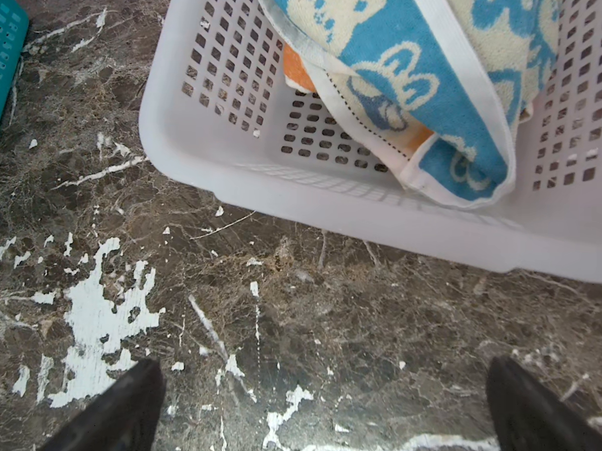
Question: For the orange towel seen at (295, 69) and the blue rabbit towel seen at (390, 41), which is farther from the gripper's fingertips?
Answer: the orange towel

Question: Which direction, right or left, would a robot push the orange towel seen at (295, 69) to get it to the white basket seen at (416, 242)?
Answer: right

Question: Tell me whether the white basket seen at (416, 242) has to head closer to the camera or farther from the camera to reach the orange towel seen at (295, 69).
Answer: farther

Question: If the robot picked up the orange towel seen at (295, 69), which way would it have to carry it in the image to reach the white basket seen at (416, 242), down or up?
Answer: down

